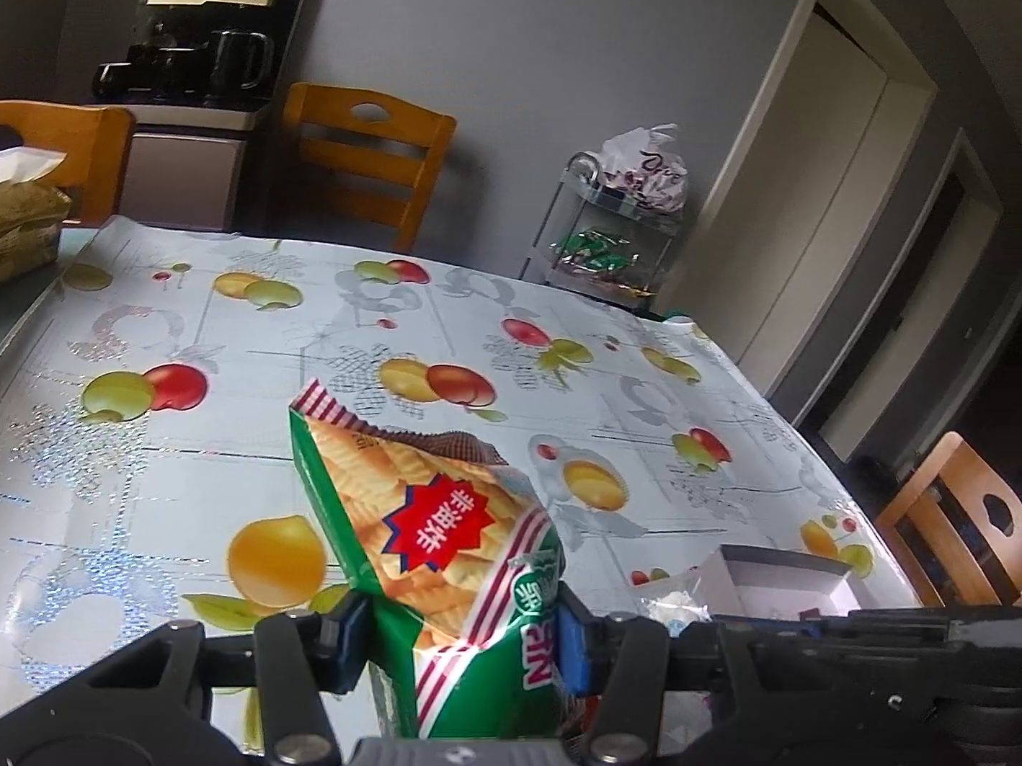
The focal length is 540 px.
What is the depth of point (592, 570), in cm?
33.6
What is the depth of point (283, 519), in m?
0.287
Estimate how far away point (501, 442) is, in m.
0.406
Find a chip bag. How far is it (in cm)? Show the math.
Pixel: (450, 540)
Edges: (350, 584), (549, 519)
Span in the image = sqrt((549 - 350)**2 + (584 - 519)**2) = 209 px
Real span ~ 5.1 cm
Depth = focal length * real span / span in the image = 540 * 5.1 / 209 = 13.2 cm
